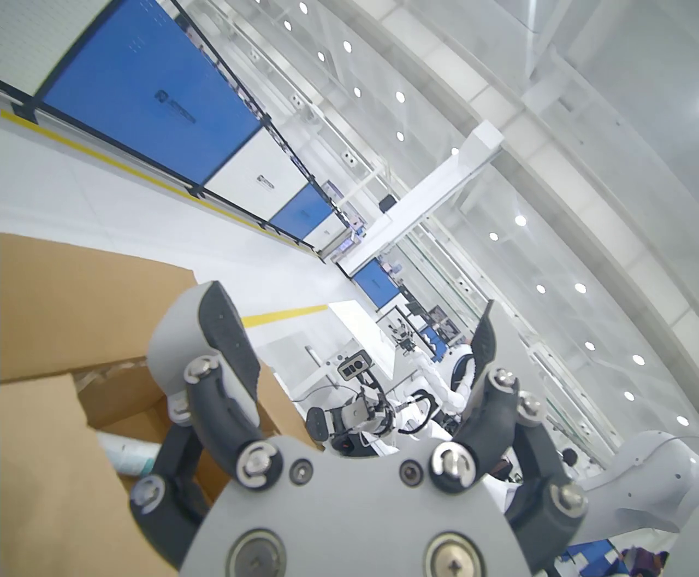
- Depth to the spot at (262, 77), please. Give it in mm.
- 6306 millimetres
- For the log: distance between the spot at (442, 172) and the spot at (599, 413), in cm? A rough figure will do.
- 684 centimetres
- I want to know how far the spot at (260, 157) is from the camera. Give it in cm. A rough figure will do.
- 298 centimetres
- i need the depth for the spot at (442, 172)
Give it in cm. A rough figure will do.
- 586 centimetres
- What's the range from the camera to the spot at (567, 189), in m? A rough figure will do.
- 5.17 metres
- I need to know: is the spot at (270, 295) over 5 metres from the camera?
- No
